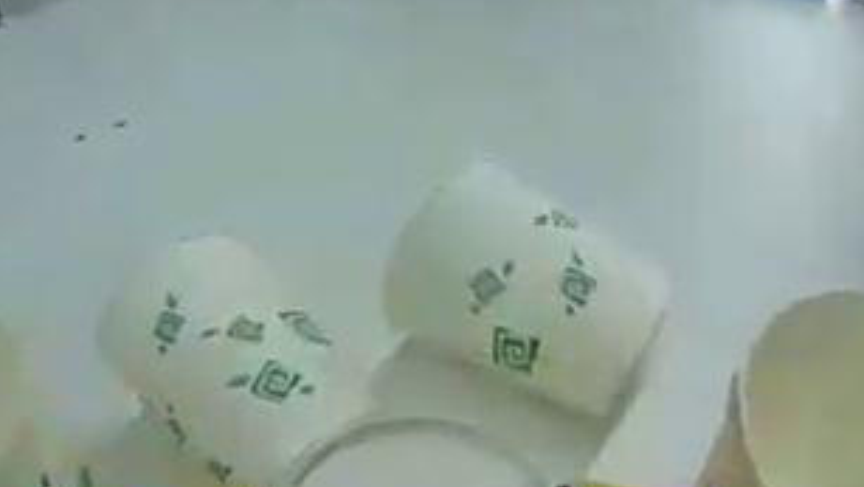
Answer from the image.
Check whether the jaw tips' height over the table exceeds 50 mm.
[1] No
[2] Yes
[2]
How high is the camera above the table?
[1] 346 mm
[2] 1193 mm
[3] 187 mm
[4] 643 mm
[3]
